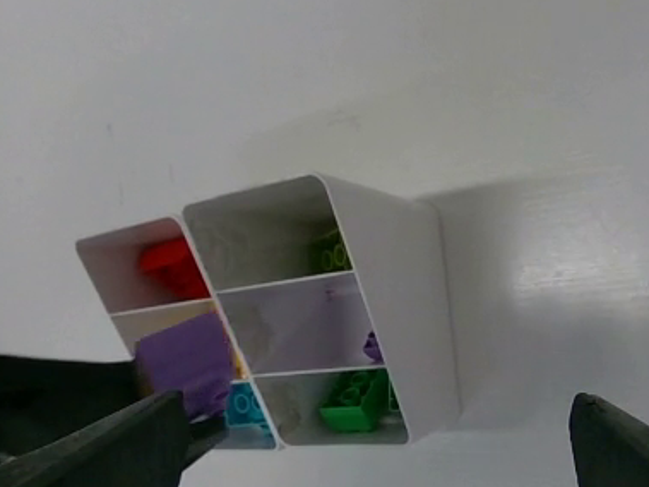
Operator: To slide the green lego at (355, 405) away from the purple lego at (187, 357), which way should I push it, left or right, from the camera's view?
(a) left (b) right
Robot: b
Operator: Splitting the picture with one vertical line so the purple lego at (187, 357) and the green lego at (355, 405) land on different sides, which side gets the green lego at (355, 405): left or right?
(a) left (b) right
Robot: b
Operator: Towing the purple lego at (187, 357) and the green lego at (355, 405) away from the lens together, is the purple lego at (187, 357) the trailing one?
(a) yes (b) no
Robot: a
